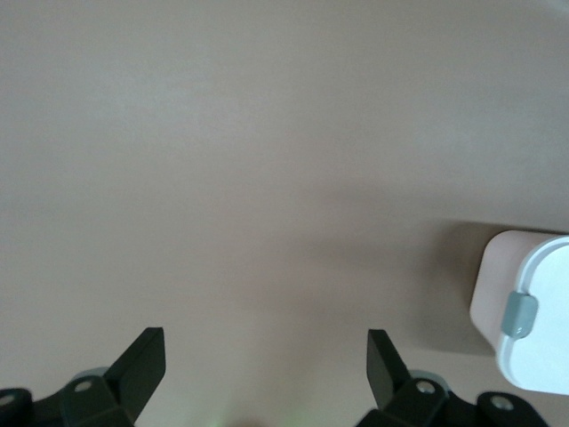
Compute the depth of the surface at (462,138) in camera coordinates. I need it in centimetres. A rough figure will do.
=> 58
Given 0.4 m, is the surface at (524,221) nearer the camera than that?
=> No
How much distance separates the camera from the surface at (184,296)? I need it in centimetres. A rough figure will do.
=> 63
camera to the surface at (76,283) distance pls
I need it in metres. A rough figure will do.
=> 0.62
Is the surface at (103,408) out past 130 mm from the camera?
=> No
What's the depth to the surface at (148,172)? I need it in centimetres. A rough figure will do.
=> 59
